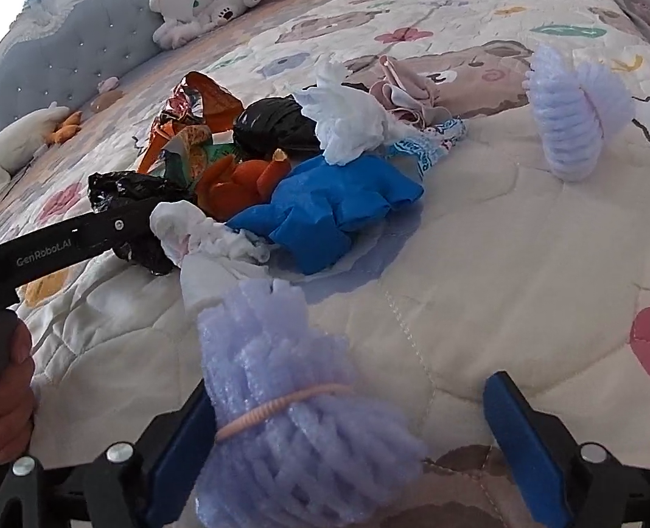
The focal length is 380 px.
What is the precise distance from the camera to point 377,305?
147 mm

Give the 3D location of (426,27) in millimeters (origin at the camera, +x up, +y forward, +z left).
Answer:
(352, 458, -142)

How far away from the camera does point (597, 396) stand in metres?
0.097

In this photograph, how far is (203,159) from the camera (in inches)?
9.53

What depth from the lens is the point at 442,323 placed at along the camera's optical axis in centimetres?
13.2

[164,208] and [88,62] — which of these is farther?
[88,62]

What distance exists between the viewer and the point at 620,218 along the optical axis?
139mm

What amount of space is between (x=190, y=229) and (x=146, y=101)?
86.5 centimetres

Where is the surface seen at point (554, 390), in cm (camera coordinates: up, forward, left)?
(-4.3, 10.4, -7.7)

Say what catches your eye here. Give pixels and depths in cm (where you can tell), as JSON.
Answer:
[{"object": "purple foam net", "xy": [295, 428]}, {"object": "blue glove", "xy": [331, 202], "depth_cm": 16.4}]

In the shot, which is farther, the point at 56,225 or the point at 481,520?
the point at 56,225

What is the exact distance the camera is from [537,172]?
0.175 m

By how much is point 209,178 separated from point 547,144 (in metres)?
0.199

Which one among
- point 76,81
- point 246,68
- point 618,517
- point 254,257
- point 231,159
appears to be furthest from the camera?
point 76,81

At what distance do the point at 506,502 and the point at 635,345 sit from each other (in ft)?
0.253

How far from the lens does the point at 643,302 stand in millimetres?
111

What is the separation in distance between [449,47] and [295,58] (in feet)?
0.779

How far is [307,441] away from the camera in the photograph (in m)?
0.086
